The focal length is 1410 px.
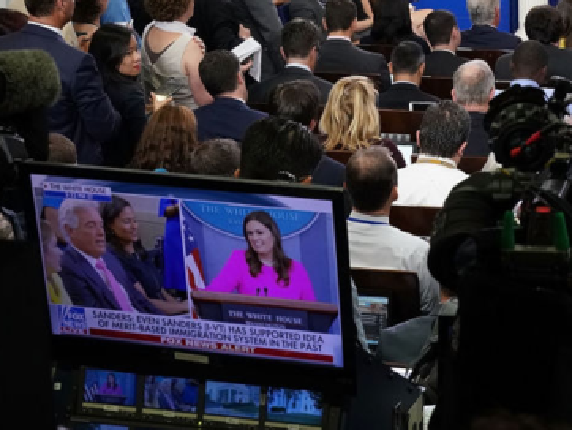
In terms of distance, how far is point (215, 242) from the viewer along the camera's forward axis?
2548mm

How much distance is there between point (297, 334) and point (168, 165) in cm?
223

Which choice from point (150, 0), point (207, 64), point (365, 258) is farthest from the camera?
point (150, 0)

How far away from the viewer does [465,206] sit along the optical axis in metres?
2.31

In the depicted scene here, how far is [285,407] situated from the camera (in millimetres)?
2630

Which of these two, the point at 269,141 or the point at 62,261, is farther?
the point at 269,141

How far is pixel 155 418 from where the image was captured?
273cm

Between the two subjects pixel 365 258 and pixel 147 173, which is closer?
pixel 147 173

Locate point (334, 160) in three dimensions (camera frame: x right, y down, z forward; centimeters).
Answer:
(18, -20, 514)

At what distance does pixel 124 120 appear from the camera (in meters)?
6.04

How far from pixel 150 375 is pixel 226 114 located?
300 centimetres

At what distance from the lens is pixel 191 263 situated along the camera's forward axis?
2.59 meters

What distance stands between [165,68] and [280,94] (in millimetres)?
1353

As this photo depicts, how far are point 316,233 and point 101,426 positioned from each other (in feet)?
2.07

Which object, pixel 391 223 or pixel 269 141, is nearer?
pixel 269 141

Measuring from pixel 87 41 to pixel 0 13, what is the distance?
25.6 inches

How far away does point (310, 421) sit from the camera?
2614 mm

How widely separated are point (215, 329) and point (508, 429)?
1.20 metres

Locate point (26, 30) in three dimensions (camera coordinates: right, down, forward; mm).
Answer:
(-1034, -733, 5638)

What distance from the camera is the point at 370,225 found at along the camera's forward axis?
13.6 ft

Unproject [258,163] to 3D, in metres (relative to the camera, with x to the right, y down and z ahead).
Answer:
(-0.07, -0.14, 3.75)

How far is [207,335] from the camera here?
8.63 feet

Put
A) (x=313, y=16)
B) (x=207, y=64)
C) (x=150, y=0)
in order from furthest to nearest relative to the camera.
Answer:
(x=313, y=16) > (x=150, y=0) > (x=207, y=64)
